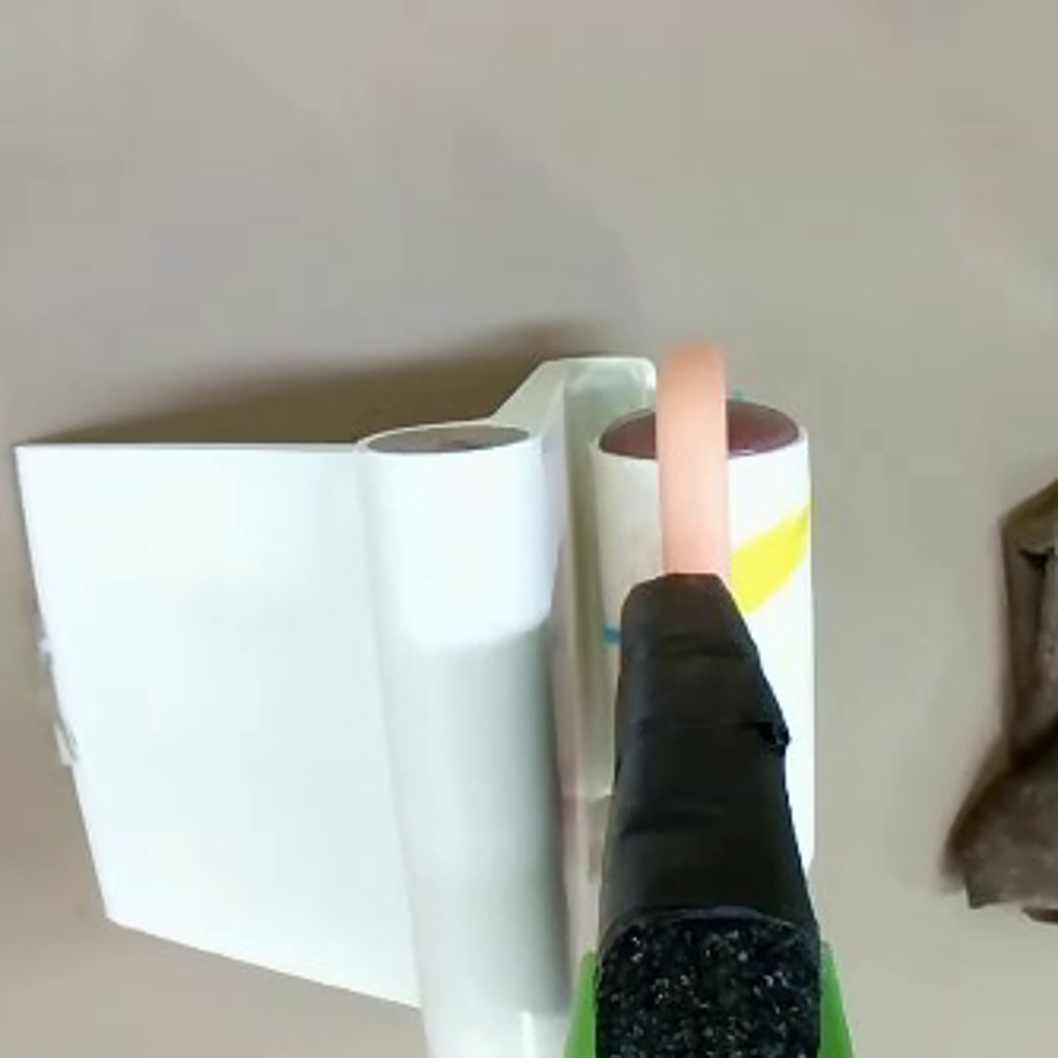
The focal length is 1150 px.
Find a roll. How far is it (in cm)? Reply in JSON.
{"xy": [460, 511], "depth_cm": 15.0}
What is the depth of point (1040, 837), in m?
0.366
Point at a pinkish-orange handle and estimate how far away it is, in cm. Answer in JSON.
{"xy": [692, 448], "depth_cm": 17.6}
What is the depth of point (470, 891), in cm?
16.7
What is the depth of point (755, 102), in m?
0.265
